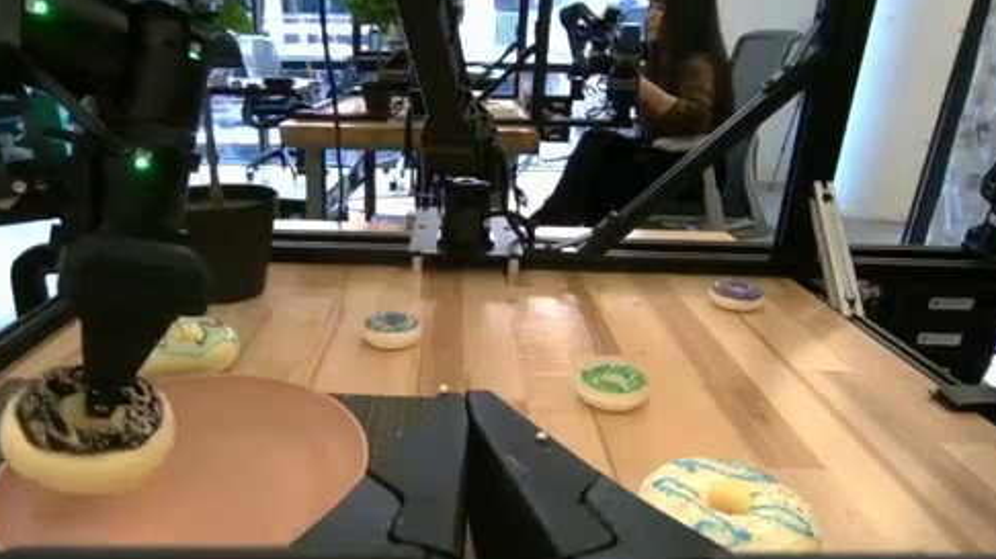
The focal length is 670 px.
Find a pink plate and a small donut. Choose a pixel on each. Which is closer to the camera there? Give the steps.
Pink plate: at (265, 465), depth ≈ 38.6 cm
Small donut: at (738, 295), depth ≈ 65.7 cm
Compare the depths: 38.6 < 65.7
Answer: pink plate
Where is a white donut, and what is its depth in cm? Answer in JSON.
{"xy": [728, 500], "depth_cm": 33.1}
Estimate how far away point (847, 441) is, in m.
0.428
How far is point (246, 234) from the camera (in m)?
0.641
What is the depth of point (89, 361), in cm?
32.9
